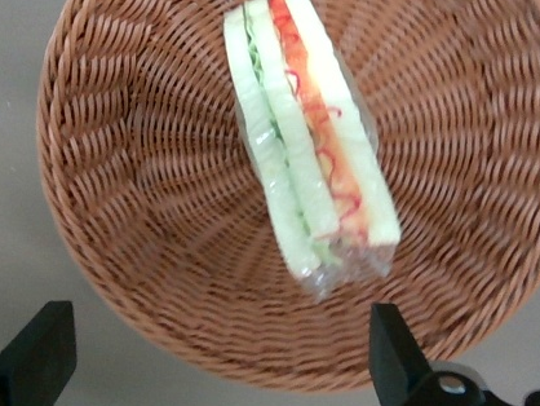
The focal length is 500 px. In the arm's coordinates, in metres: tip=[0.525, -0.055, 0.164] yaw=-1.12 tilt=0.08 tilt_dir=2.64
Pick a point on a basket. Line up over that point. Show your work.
Basket: at (454, 23)
Where the gripper would land: (258, 183)
Offset right in the picture ≈ 0.112 m
Offset up in the picture ≈ 0.094 m
Picture right, in the arm's axes = (cos(yaw), sin(yaw)) = (cos(-1.12), sin(-1.12)) = (0.436, -0.900)
Picture up, in the arm's axes = (-sin(yaw), cos(yaw)) = (0.900, 0.436)
Move = offset right × picture right + offset up × picture up = 0.112 × (0.436, -0.900) + 0.094 × (0.900, 0.436) = (0.133, -0.060) m
Goal = tip + move = (0.525, -0.055) + (0.133, -0.060) = (0.658, -0.115) m
Length of the move = √(0.133² + (-0.060)²) = 0.146 m
Lined up before moving (within 0.02 m)? 0.146 ≥ 0.02, so no
